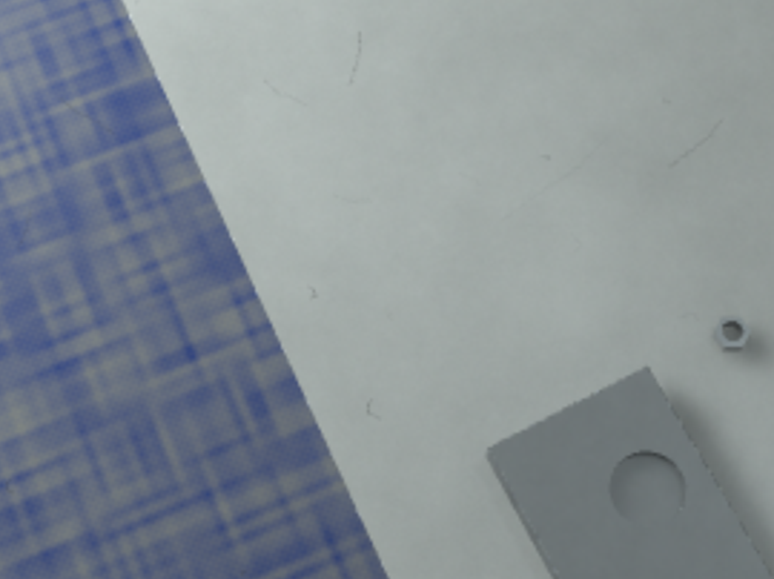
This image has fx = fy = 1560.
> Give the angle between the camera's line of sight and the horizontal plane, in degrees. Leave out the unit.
70
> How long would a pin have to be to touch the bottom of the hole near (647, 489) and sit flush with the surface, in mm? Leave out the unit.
3
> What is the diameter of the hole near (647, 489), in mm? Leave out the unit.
22
